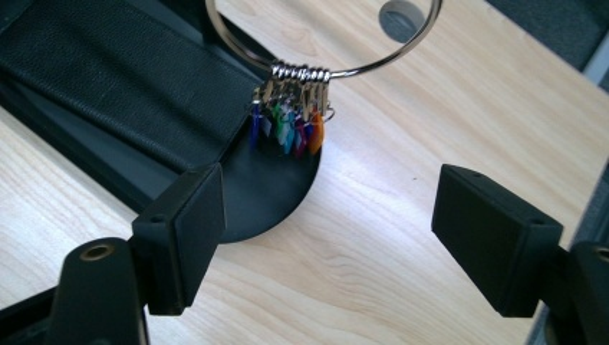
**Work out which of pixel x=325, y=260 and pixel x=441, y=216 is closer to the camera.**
pixel x=441, y=216

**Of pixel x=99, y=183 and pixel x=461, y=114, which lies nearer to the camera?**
pixel x=99, y=183

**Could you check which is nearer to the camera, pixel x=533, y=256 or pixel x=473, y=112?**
pixel x=533, y=256

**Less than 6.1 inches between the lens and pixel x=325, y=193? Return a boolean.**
false

